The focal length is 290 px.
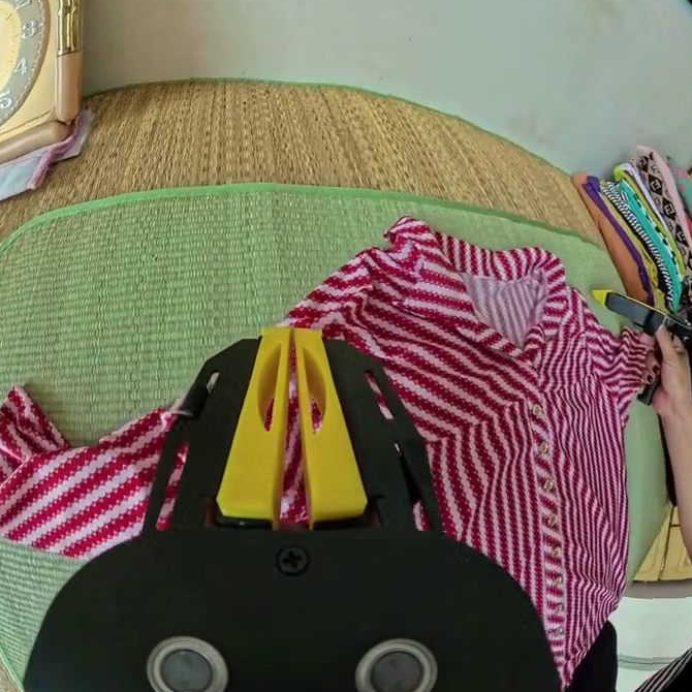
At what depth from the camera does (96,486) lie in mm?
122

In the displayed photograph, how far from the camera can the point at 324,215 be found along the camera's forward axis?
0.856 ft

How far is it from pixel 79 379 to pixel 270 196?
227mm

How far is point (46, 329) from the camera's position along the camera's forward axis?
0.148m

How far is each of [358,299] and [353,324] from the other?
0.021m

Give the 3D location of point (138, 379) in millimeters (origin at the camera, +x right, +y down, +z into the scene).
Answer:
(-143, 24, 168)

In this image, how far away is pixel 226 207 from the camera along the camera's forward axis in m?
0.229

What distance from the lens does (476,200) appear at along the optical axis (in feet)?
1.167

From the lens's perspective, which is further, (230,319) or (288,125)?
(288,125)

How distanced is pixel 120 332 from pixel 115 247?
8.1 cm

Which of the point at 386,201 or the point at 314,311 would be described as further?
the point at 386,201

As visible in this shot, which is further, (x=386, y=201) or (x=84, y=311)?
(x=386, y=201)

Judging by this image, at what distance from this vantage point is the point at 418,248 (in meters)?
0.240

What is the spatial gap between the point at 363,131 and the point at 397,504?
0.417 m

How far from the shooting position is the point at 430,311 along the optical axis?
0.247 metres

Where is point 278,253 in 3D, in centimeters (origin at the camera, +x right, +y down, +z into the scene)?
(-5.5, -7.7, 23.0)

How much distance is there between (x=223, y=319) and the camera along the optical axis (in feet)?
0.660

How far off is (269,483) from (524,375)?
0.944 feet

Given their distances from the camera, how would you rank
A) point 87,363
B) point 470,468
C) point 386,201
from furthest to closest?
point 386,201 > point 470,468 > point 87,363

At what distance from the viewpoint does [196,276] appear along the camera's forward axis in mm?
203

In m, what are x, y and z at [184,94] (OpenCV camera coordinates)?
(-0.203, -0.349, 0.265)

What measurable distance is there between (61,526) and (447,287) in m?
0.346

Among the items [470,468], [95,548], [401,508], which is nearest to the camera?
[401,508]
